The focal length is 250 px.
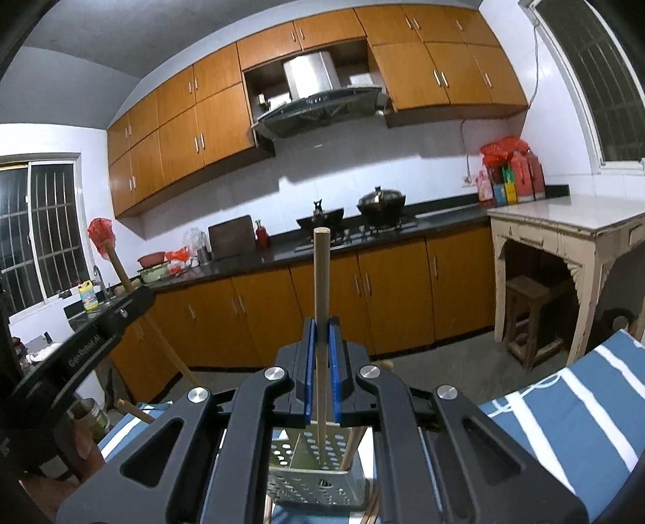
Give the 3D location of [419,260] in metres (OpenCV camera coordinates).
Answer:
(0.524, -0.006, 1.263)

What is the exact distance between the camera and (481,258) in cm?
120.2

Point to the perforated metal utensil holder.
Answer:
(315, 480)

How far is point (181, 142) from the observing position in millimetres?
1502

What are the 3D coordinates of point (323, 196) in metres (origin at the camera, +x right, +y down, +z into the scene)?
(0.015, -0.487, 1.819)

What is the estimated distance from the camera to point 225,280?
57.07 inches

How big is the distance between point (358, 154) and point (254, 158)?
779 millimetres

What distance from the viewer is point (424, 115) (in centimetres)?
138.9

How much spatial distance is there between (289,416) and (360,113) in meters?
1.89

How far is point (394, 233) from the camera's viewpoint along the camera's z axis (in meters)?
1.29

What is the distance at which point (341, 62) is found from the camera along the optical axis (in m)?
1.48

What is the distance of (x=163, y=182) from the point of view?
1.60 m

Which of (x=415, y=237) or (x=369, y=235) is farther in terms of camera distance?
(x=369, y=235)

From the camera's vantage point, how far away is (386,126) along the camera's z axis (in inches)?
64.37

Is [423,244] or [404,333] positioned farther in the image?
[404,333]

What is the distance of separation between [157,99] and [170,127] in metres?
0.40

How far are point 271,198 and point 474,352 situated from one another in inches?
70.57

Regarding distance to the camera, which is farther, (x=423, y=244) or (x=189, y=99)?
(x=189, y=99)
